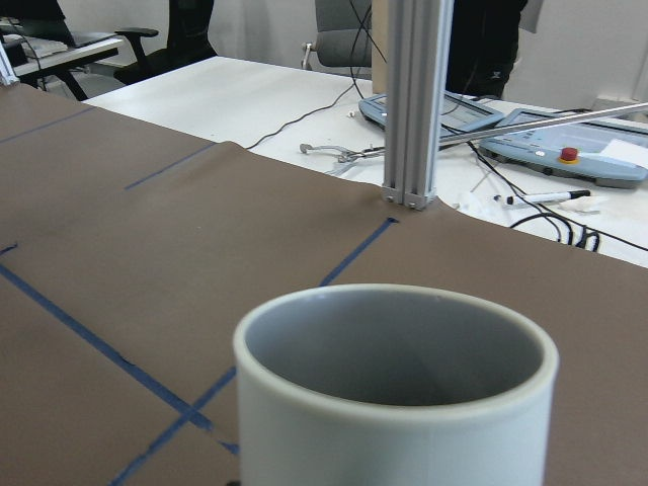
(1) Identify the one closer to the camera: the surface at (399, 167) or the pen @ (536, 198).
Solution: The surface at (399, 167).
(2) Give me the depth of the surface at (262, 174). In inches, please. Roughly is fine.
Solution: ~29 inches.
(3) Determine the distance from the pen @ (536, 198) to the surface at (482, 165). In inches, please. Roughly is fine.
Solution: ~6 inches.
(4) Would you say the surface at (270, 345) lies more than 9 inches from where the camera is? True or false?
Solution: False.
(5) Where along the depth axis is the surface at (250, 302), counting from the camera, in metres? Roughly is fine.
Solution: ~0.51 metres.
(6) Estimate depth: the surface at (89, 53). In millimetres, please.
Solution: ~1939 millimetres.
